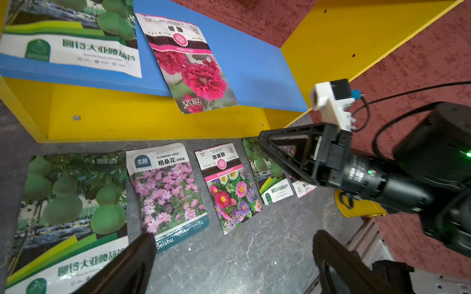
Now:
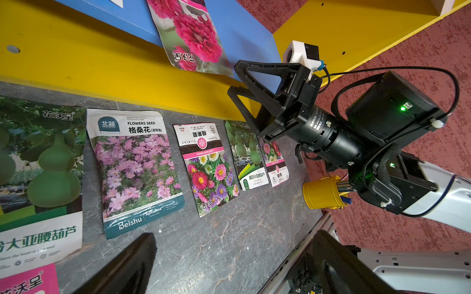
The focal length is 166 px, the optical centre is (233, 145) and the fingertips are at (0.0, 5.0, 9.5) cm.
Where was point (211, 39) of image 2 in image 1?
[215, 77]
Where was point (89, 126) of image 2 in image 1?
[128, 165]
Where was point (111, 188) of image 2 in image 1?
[147, 215]
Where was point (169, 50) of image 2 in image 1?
[179, 100]
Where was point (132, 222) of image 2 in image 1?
[166, 242]
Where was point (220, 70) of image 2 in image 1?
[226, 104]
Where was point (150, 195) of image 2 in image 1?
[179, 217]
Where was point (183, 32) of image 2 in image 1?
[190, 81]
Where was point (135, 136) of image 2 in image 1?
[163, 167]
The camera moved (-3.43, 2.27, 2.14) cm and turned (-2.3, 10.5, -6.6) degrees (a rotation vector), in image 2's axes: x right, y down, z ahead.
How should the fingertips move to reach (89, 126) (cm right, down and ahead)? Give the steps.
Match in image 1: (128, 165)
Lens distortion: small, but non-square pixels can throw off triangulation
Depth ≈ 22.8 cm
Right of the camera = (x - centre x) * depth / focal length = (89 - 233) * 22.8 / 166 = -19.8 cm
Down from the camera = (y - centre y) * depth / focal length = (126 - 145) * 22.8 / 166 = -2.6 cm
Offset = (right, down, depth) - fingertips = (-19.8, -2.6, 22.8) - (0.0, 5.0, 9.5) = (-19.8, -7.6, 13.3) cm
Is that point where the fingertips would close? no
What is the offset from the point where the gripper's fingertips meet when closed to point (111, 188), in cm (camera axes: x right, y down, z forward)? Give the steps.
Match in image 1: (147, 215)
Lens distortion: small, but non-square pixels can throw off triangulation
Depth ≈ 21.8 cm
Right of the camera ≈ -16.2 cm
Down from the camera ≈ 5.3 cm
Offset = (right, down, depth) - fingertips = (-16.2, 5.3, 21.8) - (0.0, 5.0, 9.5) = (-16.2, 0.3, 12.3) cm
Is that point where the fingertips would close? no
